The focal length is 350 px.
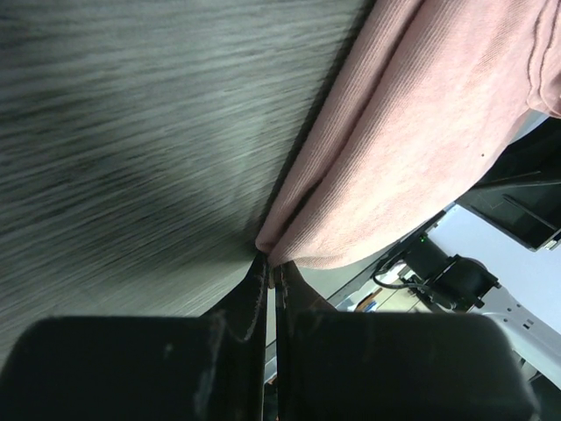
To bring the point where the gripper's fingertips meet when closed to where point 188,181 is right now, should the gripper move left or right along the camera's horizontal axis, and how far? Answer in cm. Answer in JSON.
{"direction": "left", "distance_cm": 1.8}

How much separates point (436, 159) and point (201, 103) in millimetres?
122

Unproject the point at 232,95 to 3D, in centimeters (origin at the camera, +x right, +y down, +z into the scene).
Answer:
(-1.0, -2.3, 6.9)

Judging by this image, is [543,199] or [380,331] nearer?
[380,331]

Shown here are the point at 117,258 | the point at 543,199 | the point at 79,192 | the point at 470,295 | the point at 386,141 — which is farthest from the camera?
the point at 470,295

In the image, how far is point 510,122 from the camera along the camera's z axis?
0.627ft

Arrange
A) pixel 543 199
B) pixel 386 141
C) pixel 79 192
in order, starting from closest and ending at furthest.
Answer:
1. pixel 79 192
2. pixel 386 141
3. pixel 543 199

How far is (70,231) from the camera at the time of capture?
66mm

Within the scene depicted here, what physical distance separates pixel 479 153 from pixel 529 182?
3.95 inches

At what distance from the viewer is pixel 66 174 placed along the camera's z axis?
0.185ft

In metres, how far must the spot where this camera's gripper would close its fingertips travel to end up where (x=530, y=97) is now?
0.163

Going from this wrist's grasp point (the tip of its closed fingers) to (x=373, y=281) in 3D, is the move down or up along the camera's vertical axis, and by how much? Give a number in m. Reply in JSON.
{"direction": "down", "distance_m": 0.113}

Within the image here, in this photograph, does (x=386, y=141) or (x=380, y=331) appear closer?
(x=380, y=331)

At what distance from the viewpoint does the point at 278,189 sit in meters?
0.115

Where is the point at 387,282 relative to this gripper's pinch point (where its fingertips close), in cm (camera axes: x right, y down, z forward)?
(20.6, 11.6, 50.6)

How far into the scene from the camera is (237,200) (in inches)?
4.01

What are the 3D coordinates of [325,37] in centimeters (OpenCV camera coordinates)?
(1.0, -3.8, 7.4)

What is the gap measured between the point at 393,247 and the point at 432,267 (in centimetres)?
9.2

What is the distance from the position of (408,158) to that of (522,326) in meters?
0.520

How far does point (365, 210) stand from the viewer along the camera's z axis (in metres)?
0.141

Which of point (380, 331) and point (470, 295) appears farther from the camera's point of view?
point (470, 295)

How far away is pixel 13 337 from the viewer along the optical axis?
78mm

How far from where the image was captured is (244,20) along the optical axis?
5.8cm

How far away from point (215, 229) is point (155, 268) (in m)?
0.021

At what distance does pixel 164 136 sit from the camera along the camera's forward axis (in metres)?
0.065

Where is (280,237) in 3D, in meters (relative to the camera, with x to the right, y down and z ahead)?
(-0.001, 0.009, 0.131)

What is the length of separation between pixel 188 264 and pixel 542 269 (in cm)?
93.4
